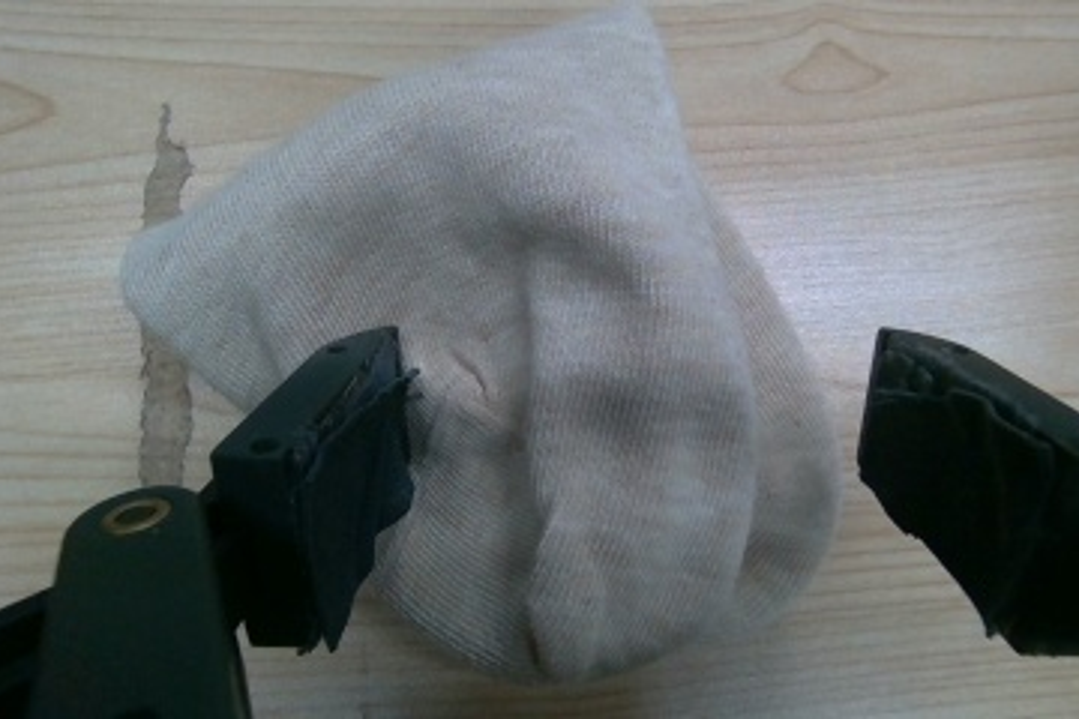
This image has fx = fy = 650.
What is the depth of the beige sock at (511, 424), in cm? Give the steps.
Real size ≈ 9.3 cm
Opposite edges: (360, 98), (623, 666)
Size in pixels = √((623 - 360)² + (666 - 98)²) = 626 px
Depth = focal length × real size / size in pixels = 650 × 9.3 / 626 = 9.7 cm
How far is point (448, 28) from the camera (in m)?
0.121
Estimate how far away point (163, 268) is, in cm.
8.9
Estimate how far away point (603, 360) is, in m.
0.082
